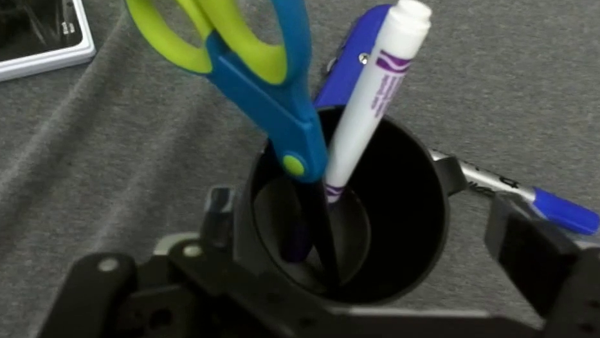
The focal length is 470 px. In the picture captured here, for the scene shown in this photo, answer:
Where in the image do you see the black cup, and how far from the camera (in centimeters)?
[411,212], 22.7 centimeters

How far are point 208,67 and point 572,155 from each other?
291 mm

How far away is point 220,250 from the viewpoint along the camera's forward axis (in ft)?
0.386

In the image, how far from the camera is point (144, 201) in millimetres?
269

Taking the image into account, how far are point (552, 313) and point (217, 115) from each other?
234 mm

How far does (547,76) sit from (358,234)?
0.204m

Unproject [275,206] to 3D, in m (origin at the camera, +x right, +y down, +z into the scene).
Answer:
(-0.013, 0.020, 0.255)

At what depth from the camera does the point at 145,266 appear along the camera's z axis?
116 millimetres

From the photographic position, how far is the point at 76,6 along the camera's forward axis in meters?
0.282

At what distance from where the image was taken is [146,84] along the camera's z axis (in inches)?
11.47

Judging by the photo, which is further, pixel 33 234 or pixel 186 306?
pixel 33 234

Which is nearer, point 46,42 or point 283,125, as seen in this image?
point 283,125

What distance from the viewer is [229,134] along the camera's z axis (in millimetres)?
293

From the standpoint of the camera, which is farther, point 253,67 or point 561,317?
point 253,67

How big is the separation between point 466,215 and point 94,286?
26.4 cm

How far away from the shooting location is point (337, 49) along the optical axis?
12.88 inches

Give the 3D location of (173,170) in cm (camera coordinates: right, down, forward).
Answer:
(-7.5, 0.1, 27.9)

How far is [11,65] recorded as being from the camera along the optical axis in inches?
10.39
